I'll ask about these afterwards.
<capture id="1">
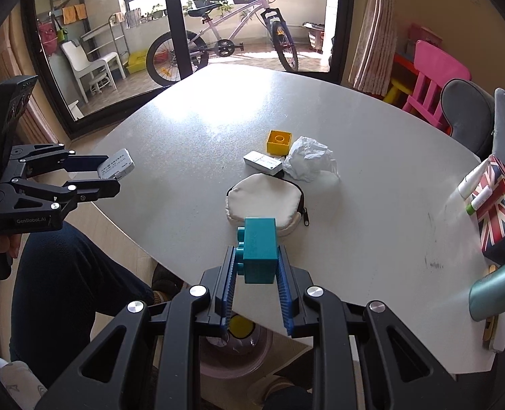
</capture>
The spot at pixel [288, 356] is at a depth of 19.0 inches.
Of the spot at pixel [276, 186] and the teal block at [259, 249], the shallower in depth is the teal block at [259, 249].
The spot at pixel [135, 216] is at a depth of 9.6 inches.
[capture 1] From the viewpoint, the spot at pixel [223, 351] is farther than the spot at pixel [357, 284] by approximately 11.3 inches.
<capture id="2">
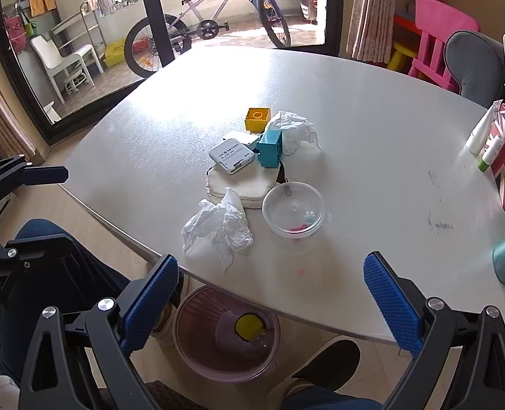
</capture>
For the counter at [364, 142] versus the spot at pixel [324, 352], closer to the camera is the counter at [364, 142].
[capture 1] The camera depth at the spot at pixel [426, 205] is 9.1 inches.
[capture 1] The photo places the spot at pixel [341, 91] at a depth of 16.3 inches.
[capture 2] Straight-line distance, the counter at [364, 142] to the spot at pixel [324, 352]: 19.7 inches.
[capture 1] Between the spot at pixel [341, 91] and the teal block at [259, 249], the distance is 18.7 inches.
